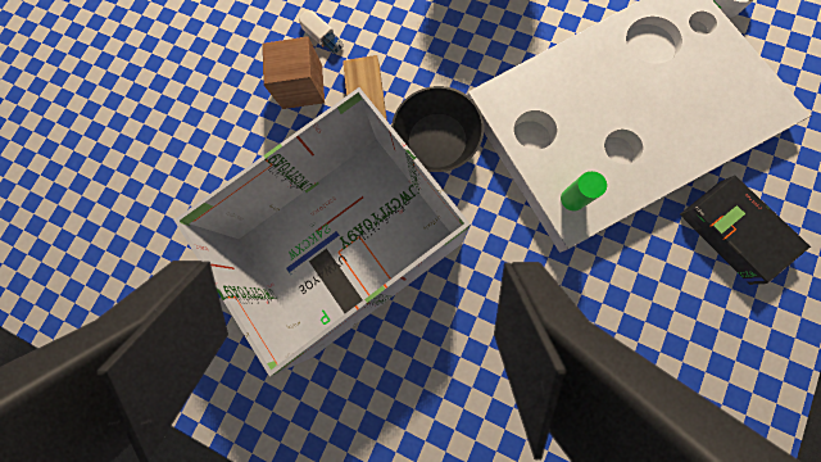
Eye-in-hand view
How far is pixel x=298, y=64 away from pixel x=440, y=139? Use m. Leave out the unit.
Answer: 0.13
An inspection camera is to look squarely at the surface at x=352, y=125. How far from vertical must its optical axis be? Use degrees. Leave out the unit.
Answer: 90
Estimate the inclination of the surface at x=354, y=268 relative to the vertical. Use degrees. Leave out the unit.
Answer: 90
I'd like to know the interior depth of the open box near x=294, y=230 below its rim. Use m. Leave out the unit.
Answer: 0.07
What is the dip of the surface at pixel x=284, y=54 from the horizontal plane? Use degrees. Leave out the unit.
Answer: 0
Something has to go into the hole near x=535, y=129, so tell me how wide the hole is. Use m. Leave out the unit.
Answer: 0.03
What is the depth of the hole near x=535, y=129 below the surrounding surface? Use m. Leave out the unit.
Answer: 0.02
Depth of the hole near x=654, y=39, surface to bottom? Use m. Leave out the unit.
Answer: 0.01
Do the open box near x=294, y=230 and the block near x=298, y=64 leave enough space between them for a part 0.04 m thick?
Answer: yes
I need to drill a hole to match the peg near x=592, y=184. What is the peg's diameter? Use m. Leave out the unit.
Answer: 0.02
